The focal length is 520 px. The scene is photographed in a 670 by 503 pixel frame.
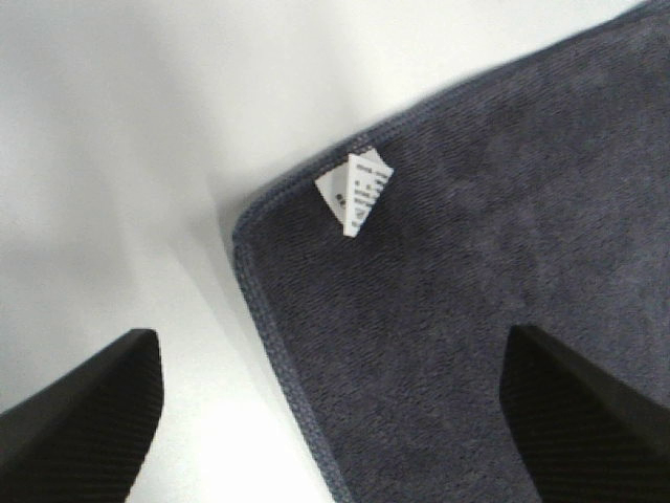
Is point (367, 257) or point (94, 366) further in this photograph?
point (367, 257)

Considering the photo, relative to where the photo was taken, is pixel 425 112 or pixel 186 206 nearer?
pixel 186 206

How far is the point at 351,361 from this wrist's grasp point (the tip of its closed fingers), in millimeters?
59

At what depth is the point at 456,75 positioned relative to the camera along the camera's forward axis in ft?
0.62

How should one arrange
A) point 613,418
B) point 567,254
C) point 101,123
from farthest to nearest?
point 567,254 > point 101,123 > point 613,418

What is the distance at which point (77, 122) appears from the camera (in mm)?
142

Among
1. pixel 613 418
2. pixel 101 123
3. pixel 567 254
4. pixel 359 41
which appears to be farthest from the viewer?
pixel 567 254

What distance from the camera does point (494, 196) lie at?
197 mm

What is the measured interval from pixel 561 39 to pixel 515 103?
1.37 inches

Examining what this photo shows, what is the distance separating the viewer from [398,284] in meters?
0.18

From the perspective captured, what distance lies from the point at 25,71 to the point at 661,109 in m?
0.24

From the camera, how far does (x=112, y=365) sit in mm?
97

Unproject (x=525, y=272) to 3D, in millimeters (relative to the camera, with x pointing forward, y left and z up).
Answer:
(205, -76, -17)

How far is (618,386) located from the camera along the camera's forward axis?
9.2cm

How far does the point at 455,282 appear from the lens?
0.19 m

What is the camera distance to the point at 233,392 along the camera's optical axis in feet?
0.54

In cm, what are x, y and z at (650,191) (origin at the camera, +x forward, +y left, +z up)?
(22.8, -13.9, 1.6)

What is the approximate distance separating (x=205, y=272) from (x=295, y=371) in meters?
0.04

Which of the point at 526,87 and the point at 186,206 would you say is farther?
the point at 526,87

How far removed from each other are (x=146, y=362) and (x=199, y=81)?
8.4 centimetres

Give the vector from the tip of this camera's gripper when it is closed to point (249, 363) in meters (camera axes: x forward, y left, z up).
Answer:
(0.045, 0.027, -0.011)

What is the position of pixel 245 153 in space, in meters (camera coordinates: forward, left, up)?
(0.160, 0.027, 0.023)

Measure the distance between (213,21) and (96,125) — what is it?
0.04 metres

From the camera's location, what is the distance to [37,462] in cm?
7.1

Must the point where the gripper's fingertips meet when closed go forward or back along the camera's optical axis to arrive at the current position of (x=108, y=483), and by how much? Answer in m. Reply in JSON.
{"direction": "back", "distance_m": 0.027}

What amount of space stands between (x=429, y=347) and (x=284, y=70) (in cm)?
11.0

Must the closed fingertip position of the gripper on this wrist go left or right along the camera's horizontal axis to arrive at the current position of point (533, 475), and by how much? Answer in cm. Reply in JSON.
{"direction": "right", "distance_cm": 4.2}
